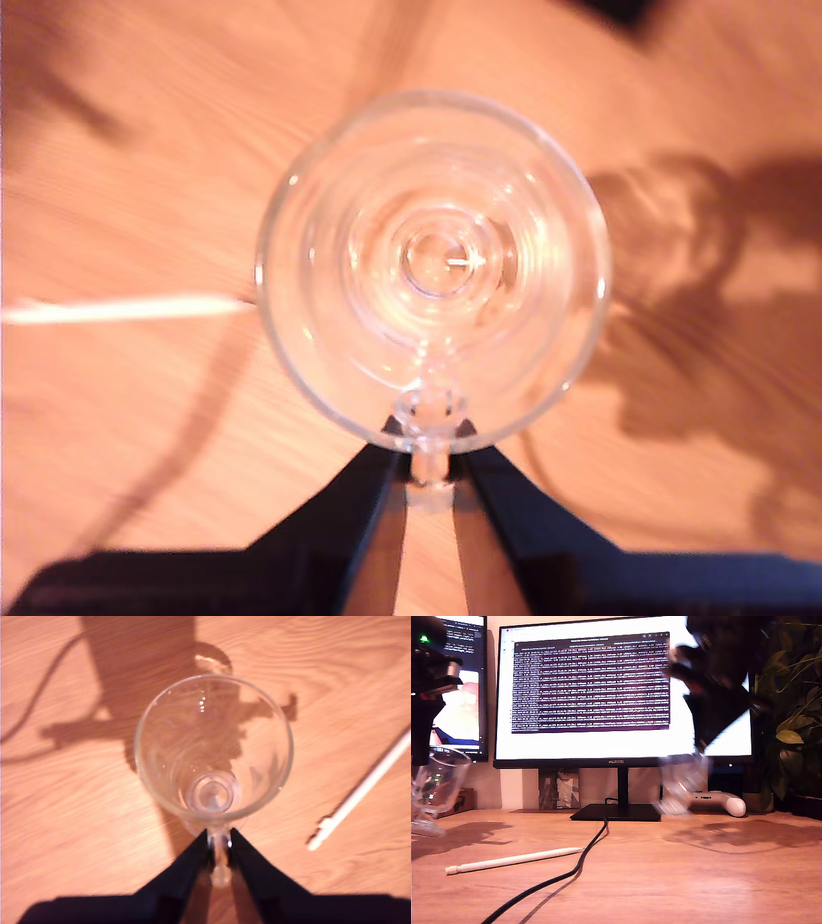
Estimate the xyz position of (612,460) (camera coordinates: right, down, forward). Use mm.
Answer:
(90, 71, 272)

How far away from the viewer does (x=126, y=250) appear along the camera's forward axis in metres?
0.330

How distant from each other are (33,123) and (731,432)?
40.9cm

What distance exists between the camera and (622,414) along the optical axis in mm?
272

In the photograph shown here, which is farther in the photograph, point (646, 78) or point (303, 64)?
point (303, 64)

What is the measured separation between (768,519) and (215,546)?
0.270m

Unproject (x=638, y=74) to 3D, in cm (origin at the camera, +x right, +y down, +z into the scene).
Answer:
(10.2, -11.0, 27.5)

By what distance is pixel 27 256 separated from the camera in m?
0.344

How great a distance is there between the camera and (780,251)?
0.260m

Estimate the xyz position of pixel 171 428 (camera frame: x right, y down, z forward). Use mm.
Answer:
(-135, 66, 321)

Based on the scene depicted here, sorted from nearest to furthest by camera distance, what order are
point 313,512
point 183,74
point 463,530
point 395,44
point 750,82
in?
1. point 313,512
2. point 463,530
3. point 750,82
4. point 395,44
5. point 183,74

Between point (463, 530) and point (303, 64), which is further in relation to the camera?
point (303, 64)

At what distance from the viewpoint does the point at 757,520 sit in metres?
0.258

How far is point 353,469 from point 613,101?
0.781 ft

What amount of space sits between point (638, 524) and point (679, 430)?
4.7cm

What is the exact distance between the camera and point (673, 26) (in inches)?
10.68

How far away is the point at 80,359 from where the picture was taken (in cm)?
33.5

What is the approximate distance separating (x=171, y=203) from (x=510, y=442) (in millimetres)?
223

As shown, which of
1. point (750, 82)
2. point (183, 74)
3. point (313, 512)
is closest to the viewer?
point (313, 512)

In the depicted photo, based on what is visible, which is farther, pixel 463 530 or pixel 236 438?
pixel 236 438

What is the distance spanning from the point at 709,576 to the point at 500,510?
0.123 ft

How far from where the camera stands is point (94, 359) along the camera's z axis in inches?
13.10

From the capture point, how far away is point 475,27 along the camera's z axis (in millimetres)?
292
